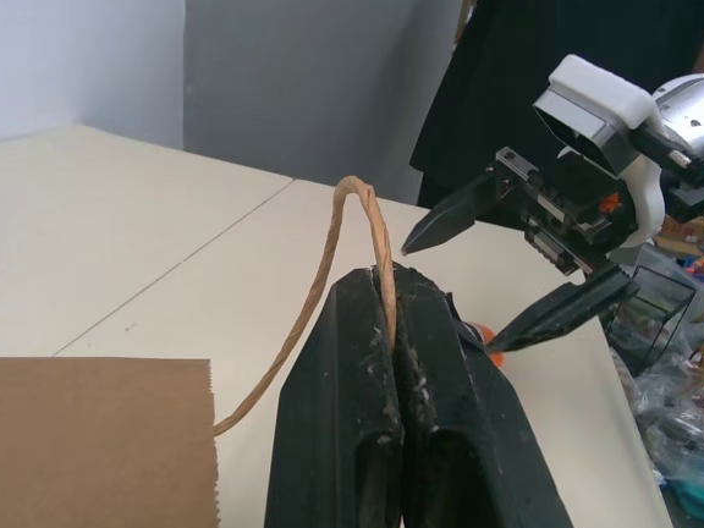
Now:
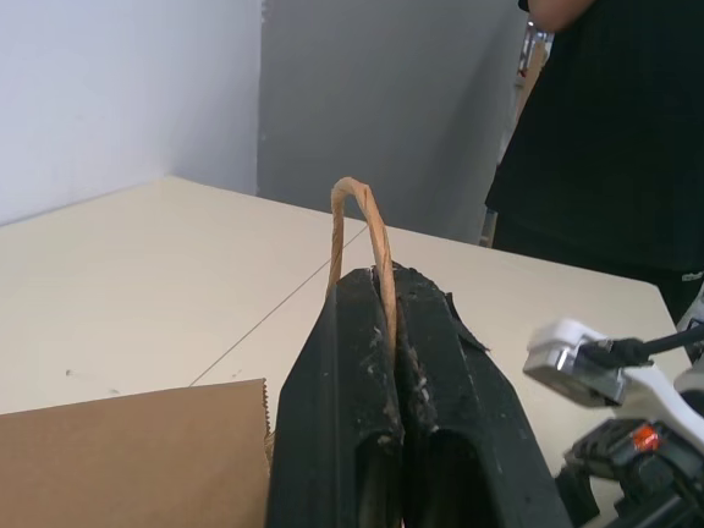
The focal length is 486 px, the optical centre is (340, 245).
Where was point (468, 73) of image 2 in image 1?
[401, 30]
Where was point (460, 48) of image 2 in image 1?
[393, 2]
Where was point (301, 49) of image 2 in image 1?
out of view
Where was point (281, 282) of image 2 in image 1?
[190, 233]
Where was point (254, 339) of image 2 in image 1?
[154, 289]
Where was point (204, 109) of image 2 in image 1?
[120, 54]
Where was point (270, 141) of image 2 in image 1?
[196, 94]
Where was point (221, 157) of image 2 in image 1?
[141, 108]
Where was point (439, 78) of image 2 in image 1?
[371, 34]
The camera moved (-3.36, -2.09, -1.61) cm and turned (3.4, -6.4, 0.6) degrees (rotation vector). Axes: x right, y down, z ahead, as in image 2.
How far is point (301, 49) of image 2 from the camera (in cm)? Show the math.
In image 1: out of view, so can't triangulate
Estimated depth ≈ 93.2 cm
